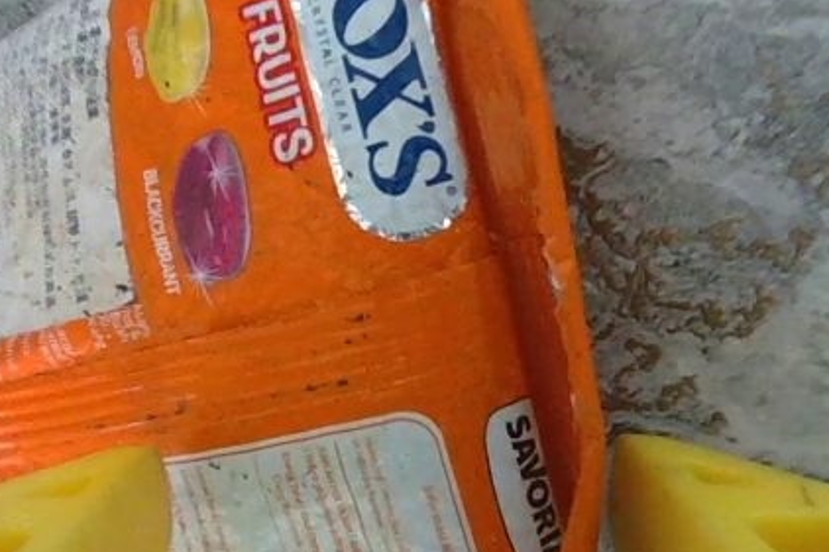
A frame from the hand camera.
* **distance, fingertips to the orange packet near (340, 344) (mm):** 20
